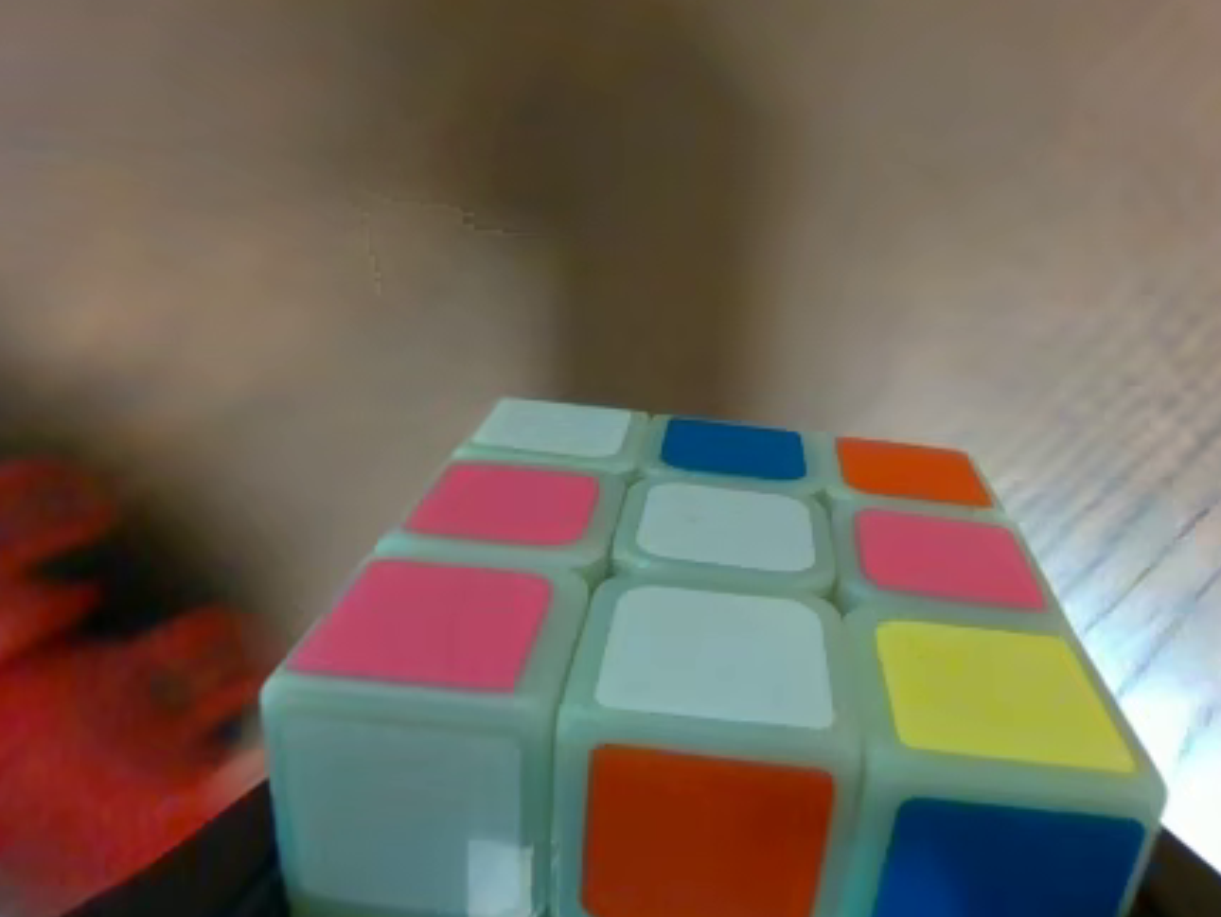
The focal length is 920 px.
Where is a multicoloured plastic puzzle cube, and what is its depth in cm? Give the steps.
Location: (691, 711)
Endpoints: (274, 677), (1097, 677)
Size in pixels = 1097 - 274 = 823 px
Real size ≈ 5.6 cm
Depth = focal length × real size / size in pixels = 920 × 5.6 / 823 = 6.3 cm
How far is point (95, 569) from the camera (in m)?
0.17
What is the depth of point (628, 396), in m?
0.17
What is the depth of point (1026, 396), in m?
0.16
